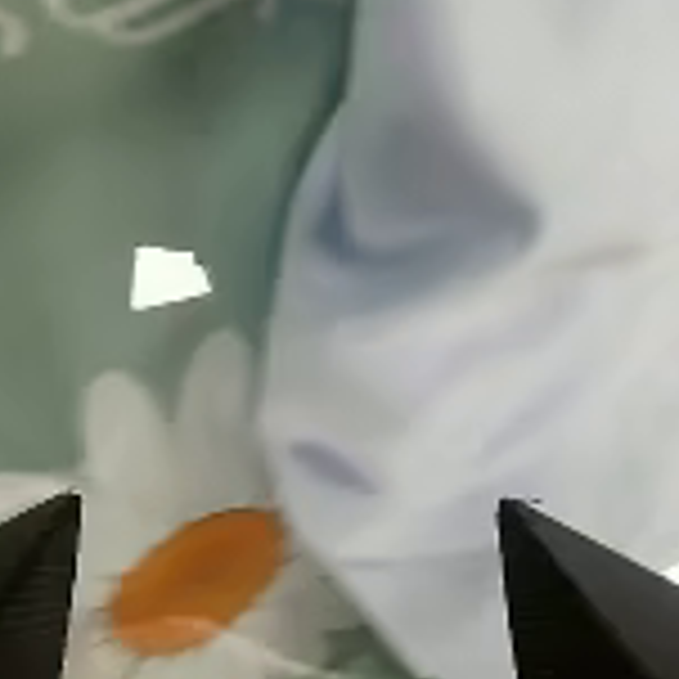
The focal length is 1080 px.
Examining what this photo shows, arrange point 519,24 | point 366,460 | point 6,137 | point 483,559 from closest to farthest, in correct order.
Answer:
point 6,137 → point 519,24 → point 366,460 → point 483,559

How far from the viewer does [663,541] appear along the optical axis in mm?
341

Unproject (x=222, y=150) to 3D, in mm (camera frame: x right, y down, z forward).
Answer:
(-18, -29, 164)

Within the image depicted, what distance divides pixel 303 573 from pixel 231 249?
0.091m

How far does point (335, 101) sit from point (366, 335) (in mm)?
49

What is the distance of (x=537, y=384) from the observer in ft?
0.799

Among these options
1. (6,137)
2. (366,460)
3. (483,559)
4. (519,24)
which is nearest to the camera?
(6,137)

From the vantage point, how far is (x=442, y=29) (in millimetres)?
174

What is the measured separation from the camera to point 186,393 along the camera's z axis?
18.6 cm

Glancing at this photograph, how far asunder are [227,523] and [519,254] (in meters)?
0.079

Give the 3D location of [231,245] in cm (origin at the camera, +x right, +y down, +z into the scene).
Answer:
(-1.7, -1.5, 17.4)

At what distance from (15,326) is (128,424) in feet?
0.102

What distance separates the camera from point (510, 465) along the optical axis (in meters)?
0.257

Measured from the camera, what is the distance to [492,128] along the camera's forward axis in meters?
0.192

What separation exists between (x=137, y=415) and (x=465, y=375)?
0.240 feet

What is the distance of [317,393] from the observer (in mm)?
202

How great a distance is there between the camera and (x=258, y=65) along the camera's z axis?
0.159 m

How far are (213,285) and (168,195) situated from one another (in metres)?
0.020

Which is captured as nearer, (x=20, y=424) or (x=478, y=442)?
(x=20, y=424)

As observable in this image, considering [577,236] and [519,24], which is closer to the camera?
[519,24]

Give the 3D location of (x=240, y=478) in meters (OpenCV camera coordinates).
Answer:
(-0.019, 0.027, 0.207)

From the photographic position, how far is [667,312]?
26.0 cm

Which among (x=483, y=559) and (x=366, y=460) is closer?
(x=366, y=460)
